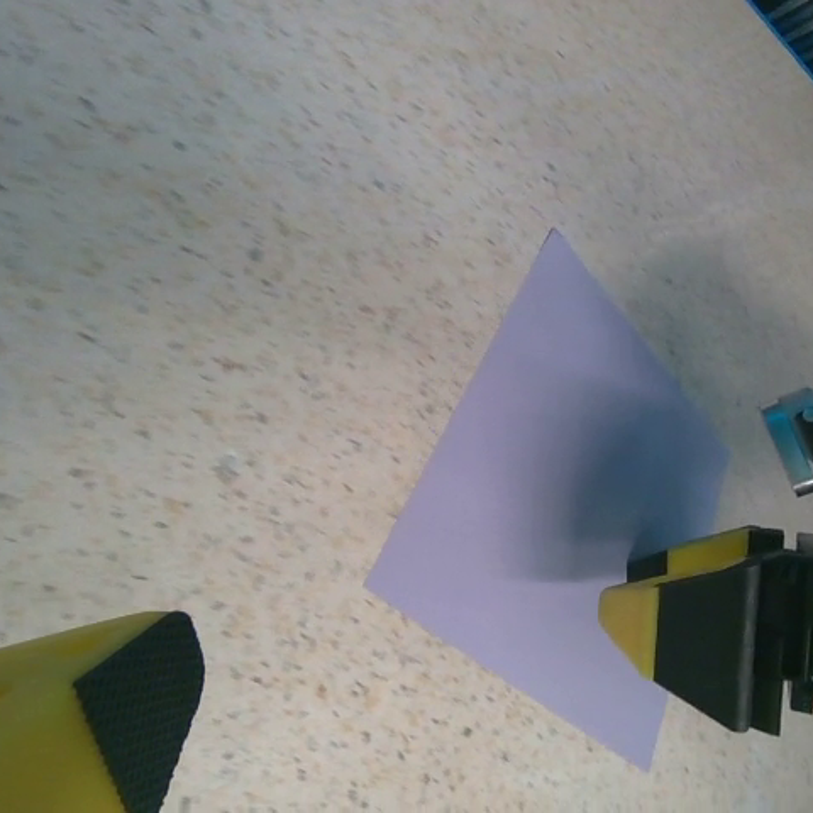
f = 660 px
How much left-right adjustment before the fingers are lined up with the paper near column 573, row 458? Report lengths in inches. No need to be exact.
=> right 1 in
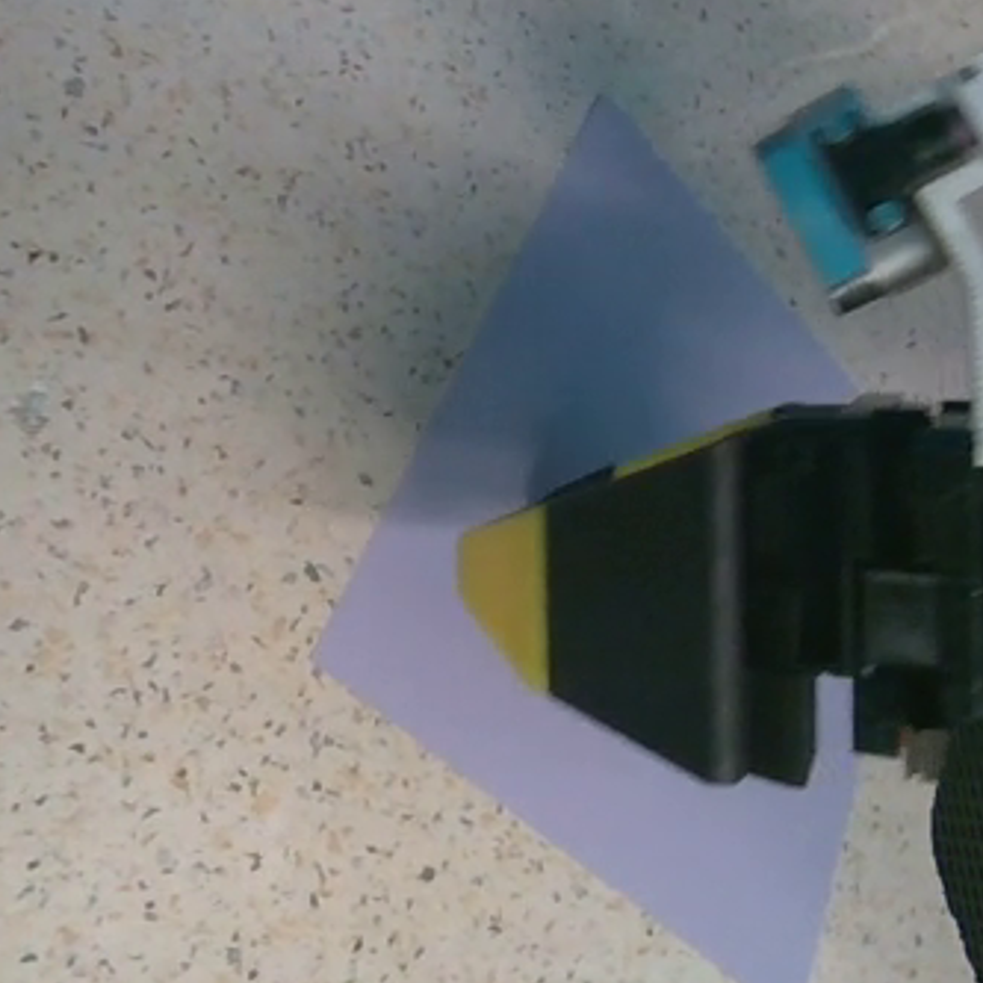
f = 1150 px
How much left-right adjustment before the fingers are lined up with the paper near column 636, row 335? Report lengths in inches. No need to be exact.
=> right 3 in
